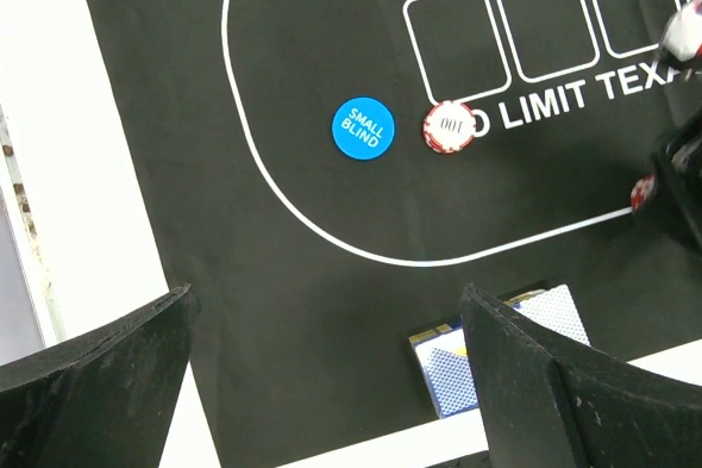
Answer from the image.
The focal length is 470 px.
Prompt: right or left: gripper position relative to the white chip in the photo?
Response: Left.

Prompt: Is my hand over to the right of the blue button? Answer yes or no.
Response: No.

